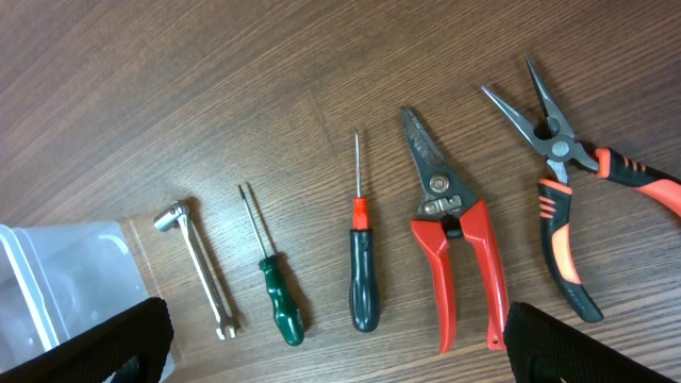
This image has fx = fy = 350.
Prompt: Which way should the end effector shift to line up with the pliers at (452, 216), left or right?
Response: right

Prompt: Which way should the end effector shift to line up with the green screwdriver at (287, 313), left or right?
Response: left

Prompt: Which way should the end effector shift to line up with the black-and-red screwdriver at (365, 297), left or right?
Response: right

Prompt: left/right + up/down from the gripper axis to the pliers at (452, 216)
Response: 77 millimetres right; 41 millimetres down

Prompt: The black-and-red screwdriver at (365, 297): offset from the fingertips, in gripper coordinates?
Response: 19 millimetres right; 100 millimetres down; 120 millimetres forward

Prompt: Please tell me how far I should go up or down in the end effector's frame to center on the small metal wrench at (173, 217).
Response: 76 millimetres down

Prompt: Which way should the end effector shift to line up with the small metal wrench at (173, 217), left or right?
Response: left

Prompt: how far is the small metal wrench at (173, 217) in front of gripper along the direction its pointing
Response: about 193 millimetres

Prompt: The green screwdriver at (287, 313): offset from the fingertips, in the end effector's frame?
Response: 40 millimetres left; 129 millimetres down; 134 millimetres forward

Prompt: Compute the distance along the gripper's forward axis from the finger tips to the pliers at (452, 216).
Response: about 132 millimetres

